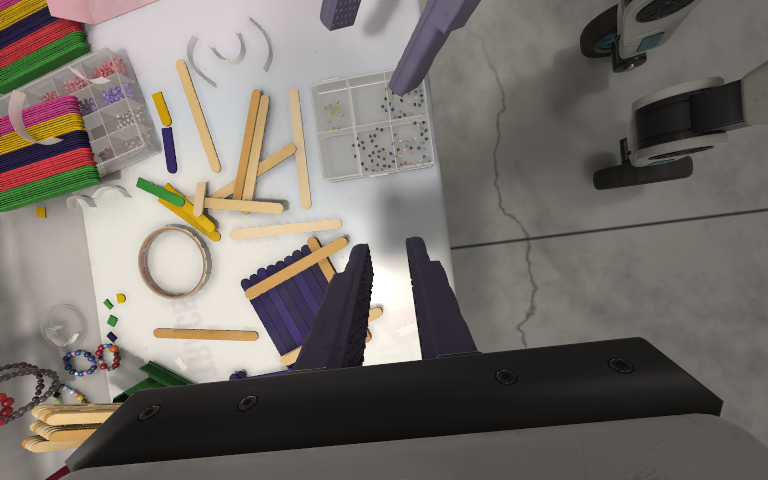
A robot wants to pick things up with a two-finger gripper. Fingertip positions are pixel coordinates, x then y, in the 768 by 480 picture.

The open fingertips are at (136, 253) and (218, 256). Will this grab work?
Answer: Yes

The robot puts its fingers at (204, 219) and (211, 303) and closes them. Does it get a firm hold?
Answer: No

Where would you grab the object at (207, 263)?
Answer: [[167, 218], [186, 305]]

